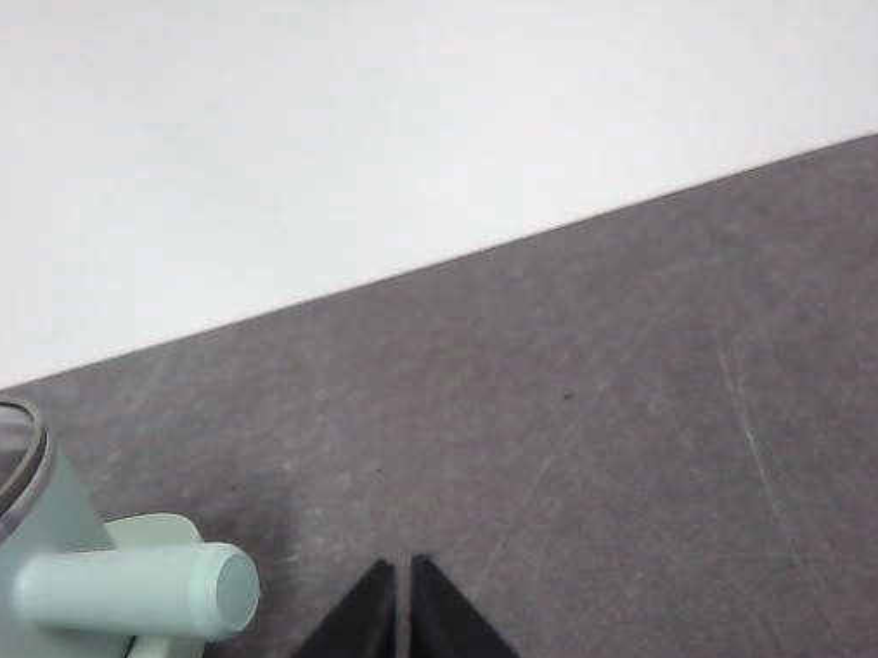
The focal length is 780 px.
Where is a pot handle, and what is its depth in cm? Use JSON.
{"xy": [139, 593], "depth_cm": 25.6}
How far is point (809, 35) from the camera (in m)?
0.67
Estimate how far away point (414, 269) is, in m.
0.75
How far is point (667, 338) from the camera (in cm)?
51.5
